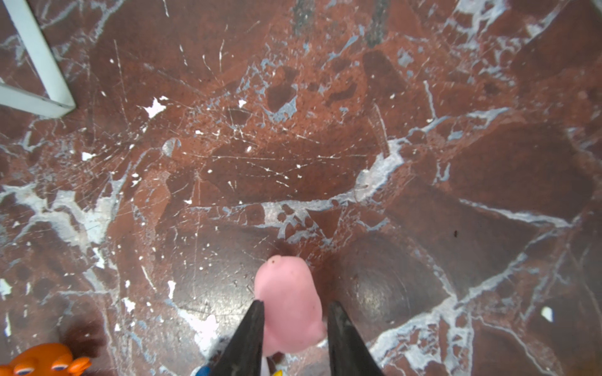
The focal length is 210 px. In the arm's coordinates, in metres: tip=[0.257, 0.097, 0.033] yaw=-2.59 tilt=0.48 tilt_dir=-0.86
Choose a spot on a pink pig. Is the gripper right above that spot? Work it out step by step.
Pink pig: pixel (293, 328)
Going straight down, the gripper lands at: (291, 306)
Gap right in the image ≈ 0.001 m
Gap up in the image ≈ -0.010 m
Image right, in the arm's axes = (cos(yaw), sin(yaw)) = (cos(-2.59), sin(-2.59)) = (-0.852, -0.524)
Image up, in the arm's axes = (-sin(yaw), cos(yaw)) = (0.524, -0.852)
Move = gap right * image right + gap up * image up = 0.001 * (-0.852, -0.524) + (-0.010) * (0.524, -0.852) = (-0.006, 0.008) m
Goal = tip + move = (0.257, 0.097) + (-0.006, 0.008) = (0.251, 0.105) m
Distance to move = sqrt((-0.006)^2 + 0.008^2) = 0.010 m
Lined up (within 0.02 m)? 0.010 < 0.02, so yes
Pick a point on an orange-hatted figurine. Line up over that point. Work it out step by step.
Orange-hatted figurine: pixel (47, 359)
Going straight down, the gripper lands at: (291, 306)
Gap right in the image ≈ -0.130 m
Gap up in the image ≈ -0.033 m
Image right, in the arm's axes = (cos(yaw), sin(yaw)) = (cos(-2.59), sin(-2.59)) = (-0.852, -0.524)
Image up, in the arm's axes = (-sin(yaw), cos(yaw)) = (0.524, -0.852)
Move = gap right * image right + gap up * image up = -0.130 * (-0.852, -0.524) + (-0.033) * (0.524, -0.852) = (0.093, 0.096) m
Goal = tip + move = (0.257, 0.097) + (0.093, 0.096) = (0.350, 0.193) m
Distance to move = sqrt(0.093^2 + 0.096^2) = 0.134 m
Lined up before moving (within 0.02 m)? 0.134 >= 0.02, so no
